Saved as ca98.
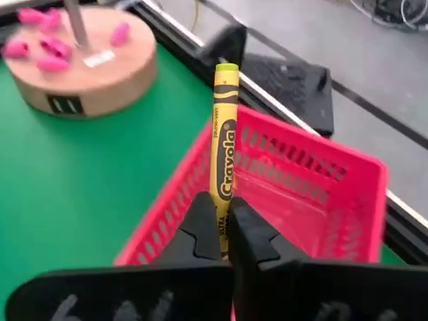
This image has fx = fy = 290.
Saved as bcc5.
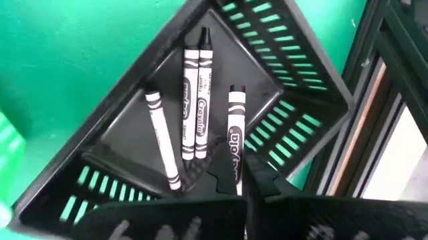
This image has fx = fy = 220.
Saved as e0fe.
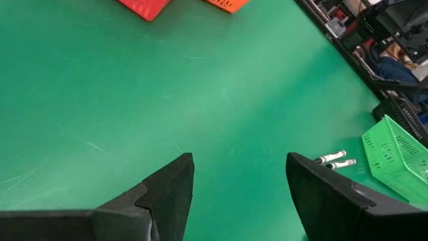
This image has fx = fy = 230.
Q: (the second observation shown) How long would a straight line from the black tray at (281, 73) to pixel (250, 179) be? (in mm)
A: 100 mm
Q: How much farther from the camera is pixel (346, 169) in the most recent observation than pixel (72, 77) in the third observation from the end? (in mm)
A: 101 mm
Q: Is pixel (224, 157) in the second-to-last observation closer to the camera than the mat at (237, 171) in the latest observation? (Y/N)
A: Y
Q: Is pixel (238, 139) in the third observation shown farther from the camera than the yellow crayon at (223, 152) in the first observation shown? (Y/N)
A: Y
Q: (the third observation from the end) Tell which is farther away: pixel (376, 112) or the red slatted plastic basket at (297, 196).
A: pixel (376, 112)
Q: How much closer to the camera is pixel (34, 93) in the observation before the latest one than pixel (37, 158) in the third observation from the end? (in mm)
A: 100 mm
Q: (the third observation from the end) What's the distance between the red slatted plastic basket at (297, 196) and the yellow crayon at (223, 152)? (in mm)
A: 141 mm
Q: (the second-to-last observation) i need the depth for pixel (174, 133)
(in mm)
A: 161 mm
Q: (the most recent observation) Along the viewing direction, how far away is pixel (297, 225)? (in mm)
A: 225 mm
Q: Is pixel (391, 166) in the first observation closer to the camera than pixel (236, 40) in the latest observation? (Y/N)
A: N
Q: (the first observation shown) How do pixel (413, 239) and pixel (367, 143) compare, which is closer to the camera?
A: pixel (413, 239)
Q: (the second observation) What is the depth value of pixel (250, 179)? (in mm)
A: 79 mm
